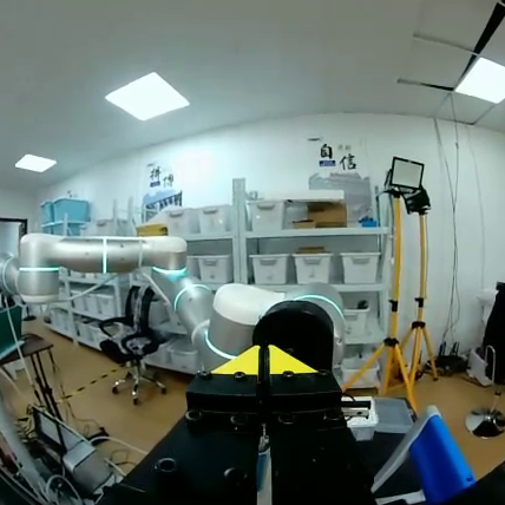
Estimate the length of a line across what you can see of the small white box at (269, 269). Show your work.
Real span ≈ 25.1 cm
Edge pixels: (254, 269), (287, 269)
Span in the image = 287 − 254 = 33 px
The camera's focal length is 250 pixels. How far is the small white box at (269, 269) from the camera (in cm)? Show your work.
Depth = focal length × real span ÷ span in the image = 250 × 25.1 ÷ 33 = 190.2 cm
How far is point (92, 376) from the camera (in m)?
1.89
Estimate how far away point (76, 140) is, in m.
2.19
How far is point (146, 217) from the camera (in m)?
2.70
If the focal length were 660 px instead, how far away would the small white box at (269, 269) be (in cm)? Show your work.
Depth = focal length × real span ÷ span in the image = 660 × 25.1 ÷ 33 = 502.0 cm
